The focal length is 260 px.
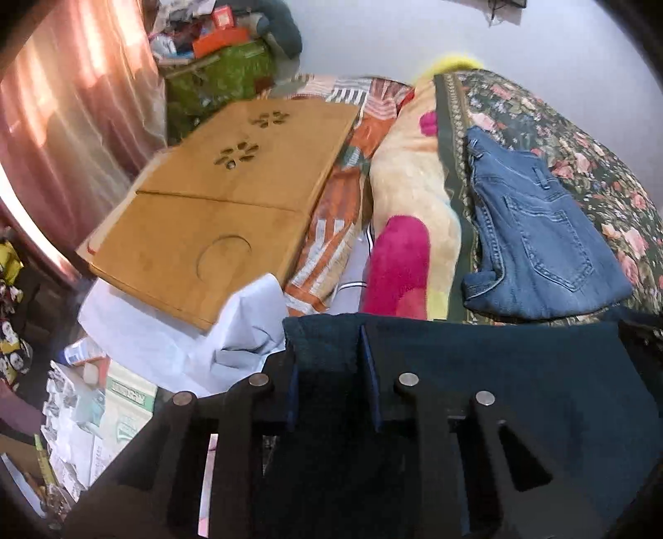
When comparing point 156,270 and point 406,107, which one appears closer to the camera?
point 156,270

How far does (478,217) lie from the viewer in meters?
0.257

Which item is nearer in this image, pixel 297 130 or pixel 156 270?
pixel 156 270

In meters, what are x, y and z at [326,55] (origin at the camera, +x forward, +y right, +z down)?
(0.982, -0.032, -1.100)

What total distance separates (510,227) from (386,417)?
0.265 metres

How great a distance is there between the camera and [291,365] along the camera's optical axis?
0.086 m

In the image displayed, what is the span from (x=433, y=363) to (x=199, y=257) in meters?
0.254

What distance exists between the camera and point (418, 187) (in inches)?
10.27

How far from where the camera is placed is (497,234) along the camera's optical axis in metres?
0.231

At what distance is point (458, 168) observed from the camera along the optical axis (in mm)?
297

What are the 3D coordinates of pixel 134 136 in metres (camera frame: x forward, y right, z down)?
(0.808, -0.938, -0.619)

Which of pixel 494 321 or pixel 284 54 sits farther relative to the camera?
pixel 284 54

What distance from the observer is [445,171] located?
301 mm

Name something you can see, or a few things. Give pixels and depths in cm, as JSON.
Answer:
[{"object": "cluttered green box", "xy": [224, 71], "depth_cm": 76.7}, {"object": "wooden lap tray", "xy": [216, 207], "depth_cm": 29.8}]

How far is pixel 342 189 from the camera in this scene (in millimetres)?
367

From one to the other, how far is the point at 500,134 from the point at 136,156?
138.6 cm

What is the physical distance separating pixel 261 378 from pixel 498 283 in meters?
0.207

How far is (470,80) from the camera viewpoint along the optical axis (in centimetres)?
39.1
